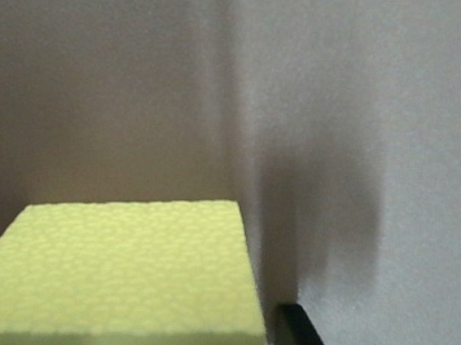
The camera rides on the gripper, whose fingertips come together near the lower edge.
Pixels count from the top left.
Are the gripper fingertips closer than 40 mm to the block?
Nope

